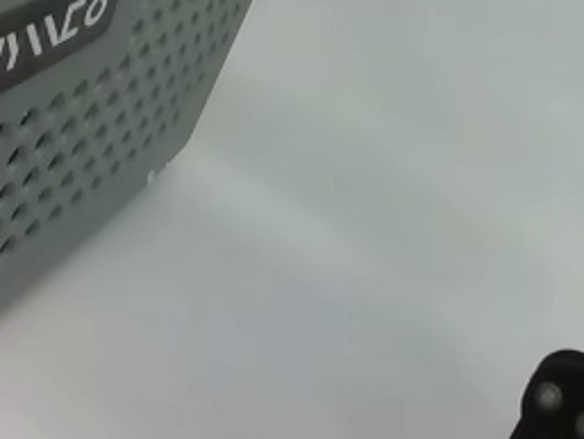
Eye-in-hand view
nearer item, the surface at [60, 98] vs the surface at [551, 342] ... surface at [60, 98]
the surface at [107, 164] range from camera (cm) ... 35.7
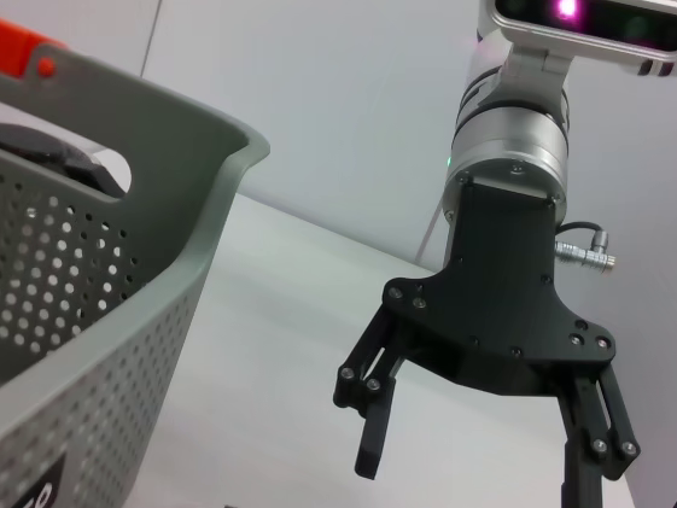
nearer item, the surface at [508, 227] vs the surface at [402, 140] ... surface at [508, 227]
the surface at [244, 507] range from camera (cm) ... 38.6
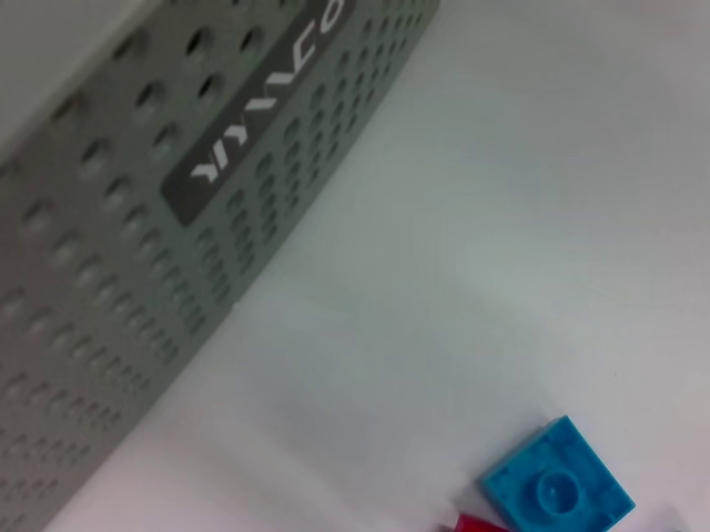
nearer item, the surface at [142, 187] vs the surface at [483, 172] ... surface at [142, 187]
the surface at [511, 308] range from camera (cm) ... 21.8
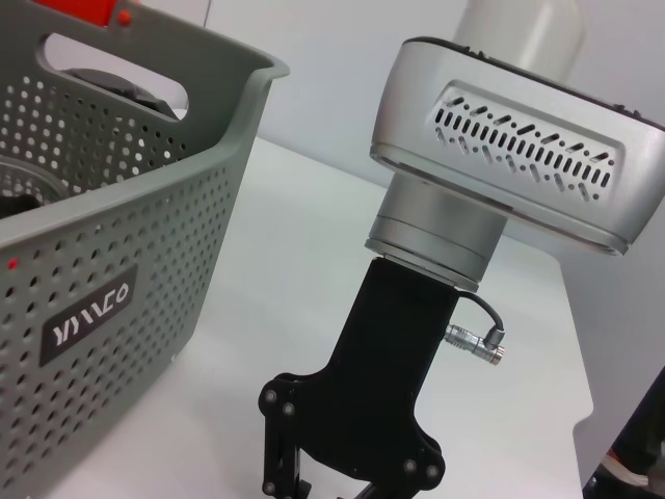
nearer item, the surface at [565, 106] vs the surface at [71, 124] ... surface at [565, 106]
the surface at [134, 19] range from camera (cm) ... 39.8
